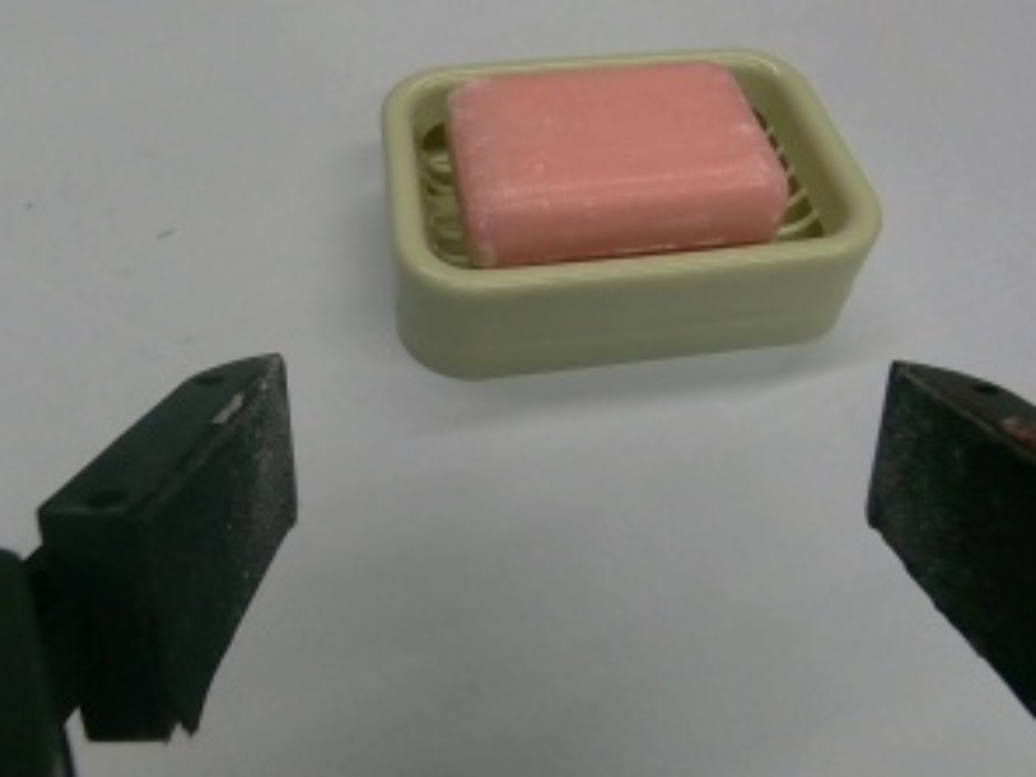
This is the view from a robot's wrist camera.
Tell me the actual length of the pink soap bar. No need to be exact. approximately 3 inches
